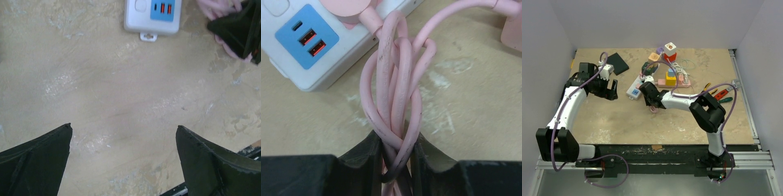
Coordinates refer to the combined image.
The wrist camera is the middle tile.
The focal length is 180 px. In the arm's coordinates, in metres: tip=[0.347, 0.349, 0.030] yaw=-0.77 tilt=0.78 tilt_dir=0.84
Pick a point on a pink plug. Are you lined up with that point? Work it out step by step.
Pink plug: at (347, 8)
Going straight down, the gripper lands at: (397, 131)
Gap right in the picture ≈ -0.031 m
Gap up in the picture ≈ 0.087 m
Picture right, in the arm's axes = (cos(yaw), sin(yaw)) = (cos(-0.77), sin(-0.77)) = (0.718, -0.696)
Picture up, in the arm's axes = (-sin(yaw), cos(yaw)) = (0.696, 0.718)
Move = gap right * picture right + gap up * picture up = -0.031 * (0.718, -0.696) + 0.087 * (0.696, 0.718) = (0.038, 0.084) m
New position = tip + move = (0.347, 0.349) + (0.038, 0.084) = (0.385, 0.433) m
Distance to move = sqrt(0.038^2 + 0.084^2) = 0.092 m
Lined up (within 0.02 m)? 0.092 >= 0.02, so no
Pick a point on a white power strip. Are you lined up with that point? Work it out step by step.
White power strip: at (309, 45)
Going straight down, the gripper lands at: (397, 131)
Gap right in the picture ≈ -0.062 m
Gap up in the picture ≈ 0.065 m
Picture right, in the arm's axes = (cos(yaw), sin(yaw)) = (cos(-0.77), sin(-0.77)) = (0.718, -0.696)
Picture up, in the arm's axes = (-sin(yaw), cos(yaw)) = (0.696, 0.718)
Move = gap right * picture right + gap up * picture up = -0.062 * (0.718, -0.696) + 0.065 * (0.696, 0.718) = (0.001, 0.090) m
New position = tip + move = (0.347, 0.349) + (0.001, 0.090) = (0.348, 0.439) m
Distance to move = sqrt(0.001^2 + 0.090^2) = 0.090 m
Lined up (within 0.02 m)? 0.090 >= 0.02, so no
